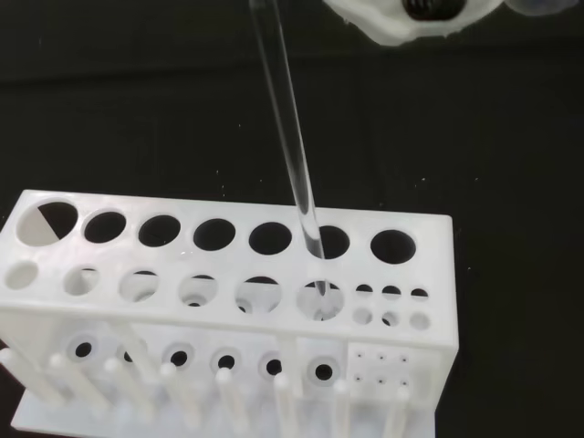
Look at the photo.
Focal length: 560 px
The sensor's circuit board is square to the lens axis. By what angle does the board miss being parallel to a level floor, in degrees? 37 degrees
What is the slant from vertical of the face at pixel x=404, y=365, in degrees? 82 degrees
